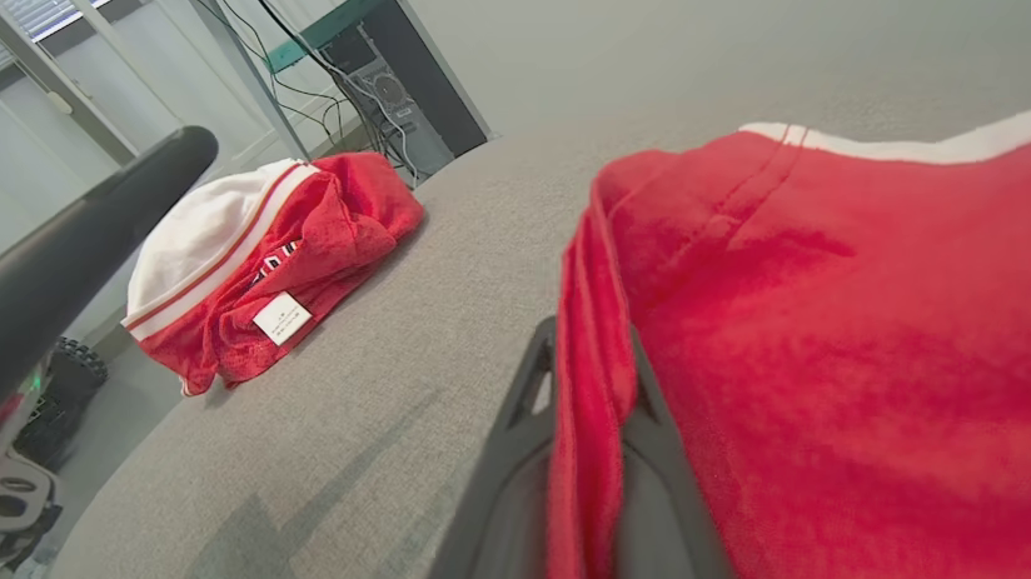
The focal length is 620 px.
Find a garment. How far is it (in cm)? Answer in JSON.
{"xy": [283, 229], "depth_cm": 41.7}
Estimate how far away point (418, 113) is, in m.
1.636
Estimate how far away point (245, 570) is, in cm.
24.3
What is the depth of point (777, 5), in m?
0.597
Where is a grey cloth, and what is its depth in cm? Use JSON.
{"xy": [255, 538], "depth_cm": 25.5}
